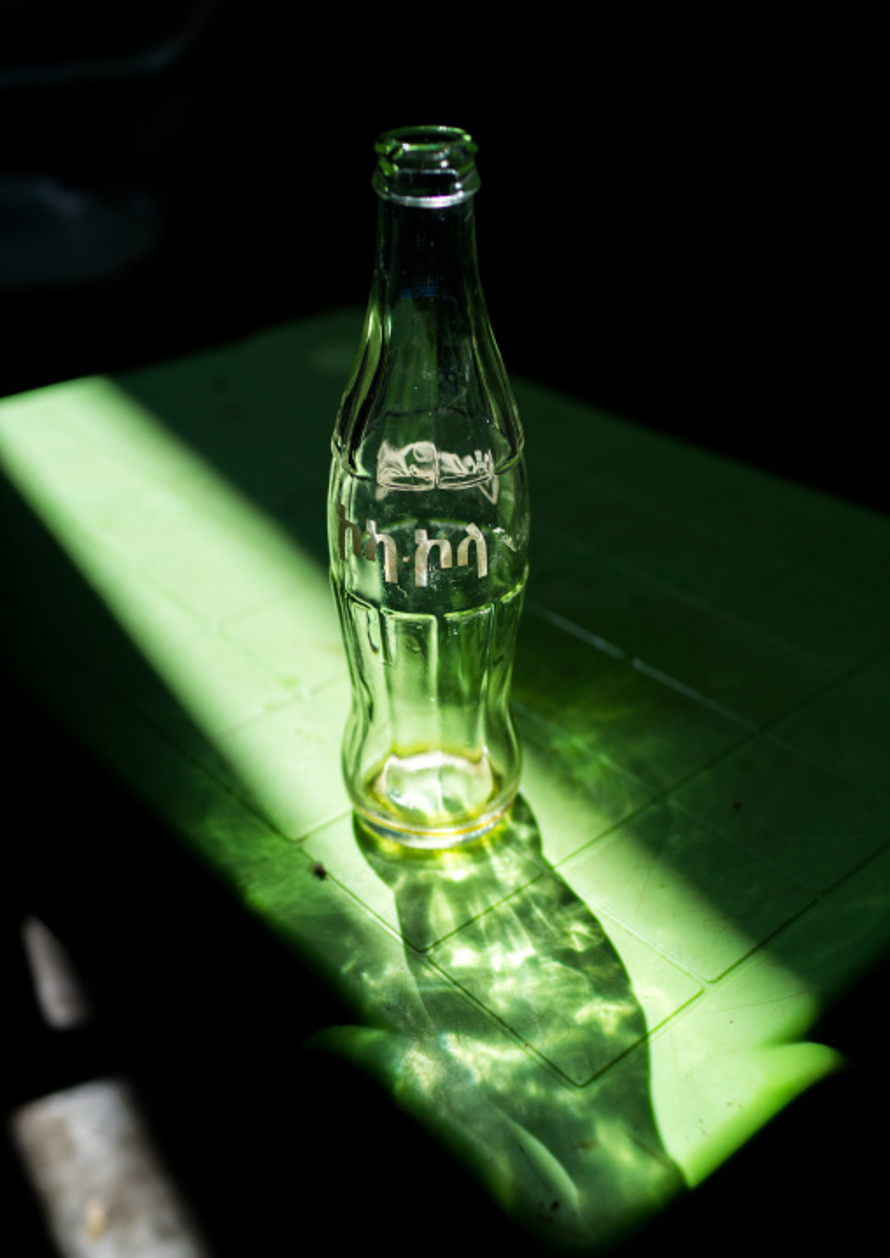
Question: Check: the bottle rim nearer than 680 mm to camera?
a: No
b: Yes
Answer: b

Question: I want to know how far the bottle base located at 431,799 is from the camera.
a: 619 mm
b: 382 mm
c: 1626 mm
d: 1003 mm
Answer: a

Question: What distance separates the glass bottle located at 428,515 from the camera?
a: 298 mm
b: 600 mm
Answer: b

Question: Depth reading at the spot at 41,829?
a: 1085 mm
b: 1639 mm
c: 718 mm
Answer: c

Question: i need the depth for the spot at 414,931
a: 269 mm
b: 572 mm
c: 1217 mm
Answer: b

